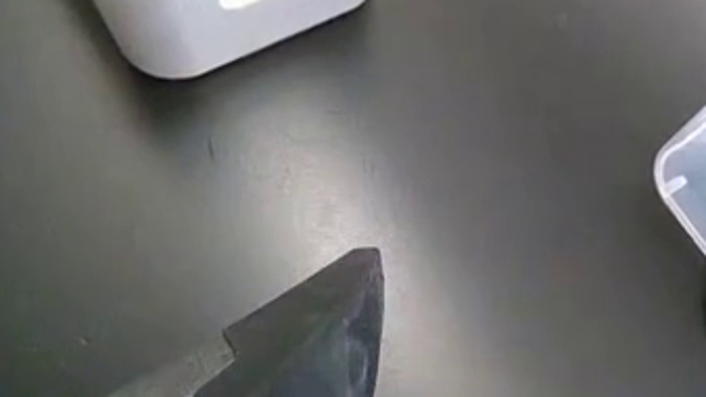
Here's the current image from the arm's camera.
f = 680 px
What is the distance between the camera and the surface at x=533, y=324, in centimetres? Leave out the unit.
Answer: 30.2
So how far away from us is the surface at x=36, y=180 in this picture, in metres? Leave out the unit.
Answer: 0.300
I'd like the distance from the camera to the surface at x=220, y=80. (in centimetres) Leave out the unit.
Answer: 32.3
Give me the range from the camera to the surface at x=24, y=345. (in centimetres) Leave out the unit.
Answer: 27.9
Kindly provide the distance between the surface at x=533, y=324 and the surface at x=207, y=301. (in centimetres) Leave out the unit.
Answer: 14.0
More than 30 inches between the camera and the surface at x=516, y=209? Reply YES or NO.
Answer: NO
